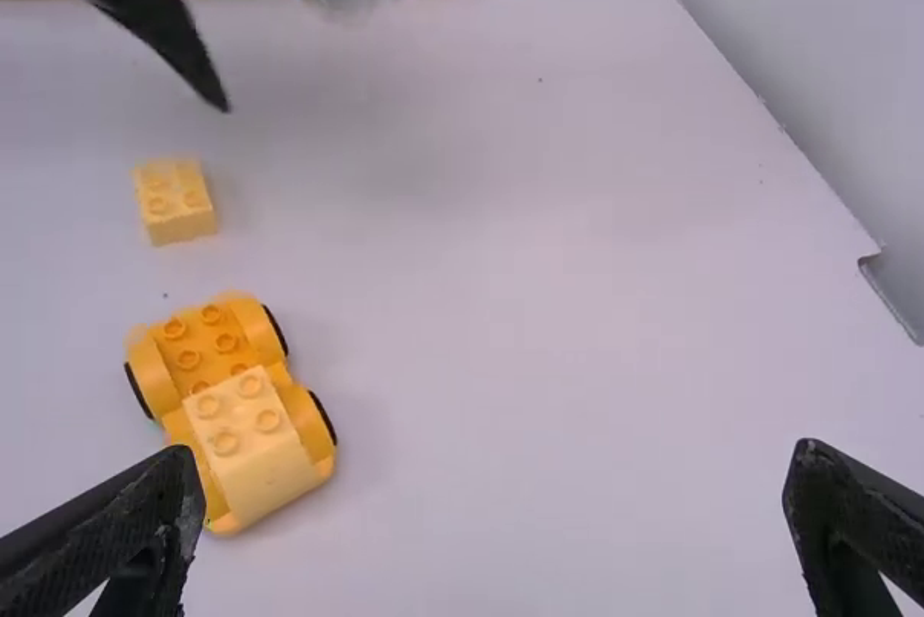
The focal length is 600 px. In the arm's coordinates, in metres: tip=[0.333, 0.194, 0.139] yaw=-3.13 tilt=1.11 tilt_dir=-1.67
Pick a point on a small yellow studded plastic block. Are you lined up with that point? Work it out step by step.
Small yellow studded plastic block: at (175, 199)
Going straight down, the gripper lands at: (403, 610)
Gap right in the picture ≈ -0.131 m
Gap up in the picture ≈ 0.174 m
Picture right, in the arm's axes = (cos(yaw), sin(yaw)) = (cos(-3.13), sin(-3.13)) = (-1.000, -0.012)
Picture up, in the arm's axes = (-sin(yaw), cos(yaw)) = (0.012, -1.000)
Move = gap right × picture right + gap up × picture up = -0.131 × (-1.000, -0.012) + 0.174 × (0.012, -1.000) = (0.133, -0.172) m
New position = tip + move = (0.333, 0.194) + (0.133, -0.172) = (0.466, 0.022) m
Length of the move = √(0.133² + (-0.172)²) = 0.217 m
Lined up (within 0.02 m)? 0.217 ≥ 0.02, so no
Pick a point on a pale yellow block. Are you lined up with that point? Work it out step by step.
Pale yellow block: at (245, 441)
Going straight down, the gripper lands at: (403, 610)
Gap right in the picture ≈ -0.066 m
Gap up in the picture ≈ 0.049 m
Picture right, in the arm's axes = (cos(yaw), sin(yaw)) = (cos(-3.13), sin(-3.13)) = (-1.000, -0.012)
Picture up, in the arm's axes = (-sin(yaw), cos(yaw)) = (0.012, -1.000)
Move = gap right × picture right + gap up × picture up = -0.066 × (-1.000, -0.012) + 0.049 × (0.012, -1.000) = (0.067, -0.048) m
New position = tip + move = (0.333, 0.194) + (0.067, -0.048) = (0.400, 0.146) m
Length of the move = √(0.067² + (-0.048)²) = 0.082 m
Lined up (within 0.02 m)? 0.082 ≥ 0.02, so no
